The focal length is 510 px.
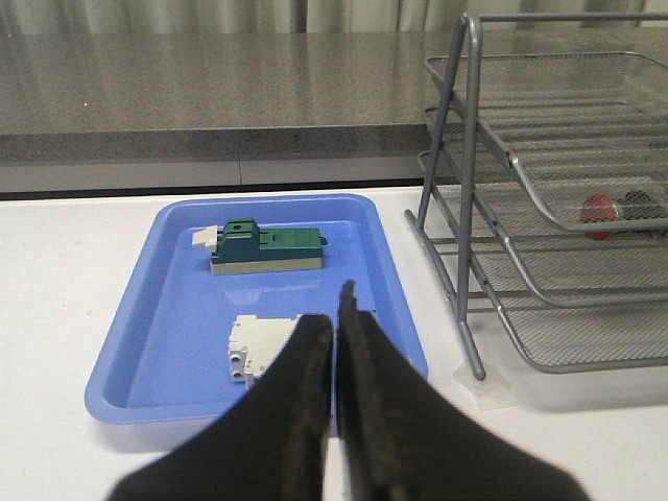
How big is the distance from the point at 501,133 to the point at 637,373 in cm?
24.2

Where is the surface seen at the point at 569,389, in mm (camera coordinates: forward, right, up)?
(426, 194, -134)

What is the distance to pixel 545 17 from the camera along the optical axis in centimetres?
41.1

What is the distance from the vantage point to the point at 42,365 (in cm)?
44.9

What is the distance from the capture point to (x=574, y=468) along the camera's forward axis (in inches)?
14.51

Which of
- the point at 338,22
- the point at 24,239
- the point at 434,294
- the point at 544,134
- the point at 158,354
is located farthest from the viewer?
the point at 338,22

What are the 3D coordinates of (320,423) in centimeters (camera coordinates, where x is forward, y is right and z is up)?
(9.1, -0.2, -3.5)

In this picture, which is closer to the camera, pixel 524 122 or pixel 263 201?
pixel 524 122

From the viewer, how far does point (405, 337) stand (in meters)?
0.433

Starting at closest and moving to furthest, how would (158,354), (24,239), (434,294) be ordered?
(158,354) → (434,294) → (24,239)

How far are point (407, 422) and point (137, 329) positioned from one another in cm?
43.4

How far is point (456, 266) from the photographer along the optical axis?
0.551 m

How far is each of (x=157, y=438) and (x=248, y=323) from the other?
0.358 ft

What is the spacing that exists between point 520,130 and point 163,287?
39.1cm

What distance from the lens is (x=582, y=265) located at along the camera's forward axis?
1.795 ft

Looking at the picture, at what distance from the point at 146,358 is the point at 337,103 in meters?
0.461

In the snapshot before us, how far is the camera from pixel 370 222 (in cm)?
59.5

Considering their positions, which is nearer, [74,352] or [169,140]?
[74,352]

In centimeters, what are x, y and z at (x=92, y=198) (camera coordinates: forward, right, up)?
(70.0, -33.0, 3.9)

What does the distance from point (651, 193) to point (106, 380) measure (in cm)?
44.2

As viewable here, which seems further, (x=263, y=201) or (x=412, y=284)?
(x=263, y=201)

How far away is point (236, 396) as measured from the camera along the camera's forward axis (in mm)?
415

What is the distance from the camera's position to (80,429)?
0.393 meters
